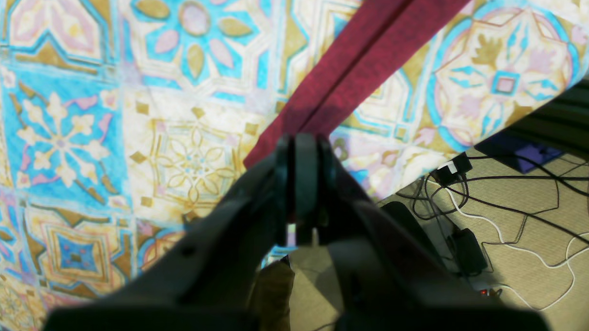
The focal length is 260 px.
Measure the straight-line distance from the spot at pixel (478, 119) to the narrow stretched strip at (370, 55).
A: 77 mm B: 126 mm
A: 77 mm
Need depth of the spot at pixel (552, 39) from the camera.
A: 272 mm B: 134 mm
B: 134 mm
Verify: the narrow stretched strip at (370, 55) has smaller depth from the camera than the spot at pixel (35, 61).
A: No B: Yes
B: Yes
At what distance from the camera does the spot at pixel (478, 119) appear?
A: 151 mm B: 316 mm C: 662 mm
A: 151 mm
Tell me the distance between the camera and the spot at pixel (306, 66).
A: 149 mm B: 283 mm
A: 149 mm
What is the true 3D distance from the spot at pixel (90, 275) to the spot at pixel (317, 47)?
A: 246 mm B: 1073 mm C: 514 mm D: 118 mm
A: 246 mm
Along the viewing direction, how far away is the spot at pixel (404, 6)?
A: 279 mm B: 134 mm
B: 134 mm
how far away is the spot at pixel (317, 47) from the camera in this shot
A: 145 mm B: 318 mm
A: 145 mm
